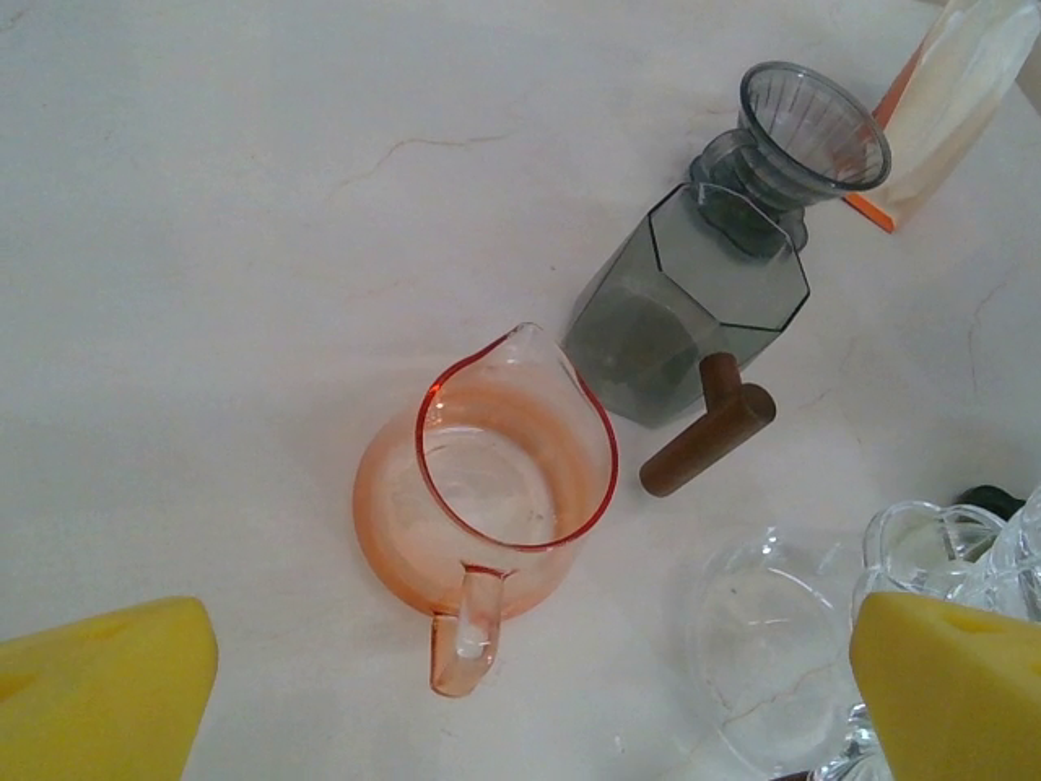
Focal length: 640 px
Q1. Estimate depth: the brown wooden handle seen at (739, 407). Use mm.
A1. 254

Q2. Tell me how wide the orange pitcher is. Use mm.
A2. 108

